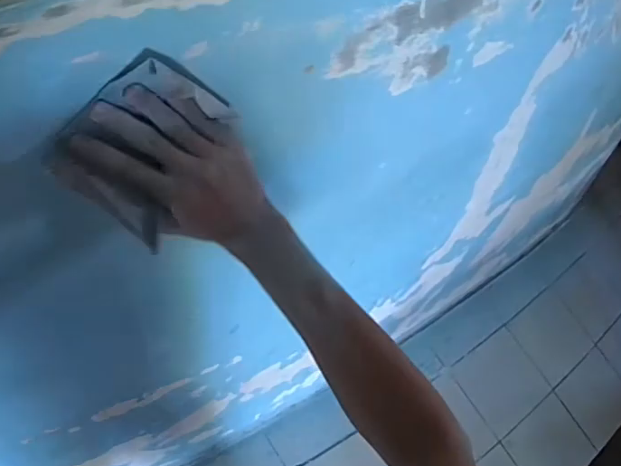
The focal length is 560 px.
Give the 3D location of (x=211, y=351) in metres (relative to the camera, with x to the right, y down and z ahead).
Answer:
(-0.141, 0.174, 0.794)

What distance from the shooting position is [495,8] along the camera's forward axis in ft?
1.753

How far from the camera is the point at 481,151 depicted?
33.47 inches

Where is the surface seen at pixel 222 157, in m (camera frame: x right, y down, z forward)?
(-0.063, -0.055, 0.396)

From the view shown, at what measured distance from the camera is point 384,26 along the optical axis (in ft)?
1.460

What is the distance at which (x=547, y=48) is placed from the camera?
0.713 meters

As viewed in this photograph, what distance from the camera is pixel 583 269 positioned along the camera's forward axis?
208.3cm

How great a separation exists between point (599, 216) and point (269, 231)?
220.7 centimetres

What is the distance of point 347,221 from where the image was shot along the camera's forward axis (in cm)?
73.0

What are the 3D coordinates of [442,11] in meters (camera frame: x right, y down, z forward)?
(0.128, -0.200, 0.478)

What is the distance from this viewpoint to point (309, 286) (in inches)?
16.64

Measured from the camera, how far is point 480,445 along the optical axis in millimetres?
1614

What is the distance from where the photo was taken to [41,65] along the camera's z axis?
0.274 metres
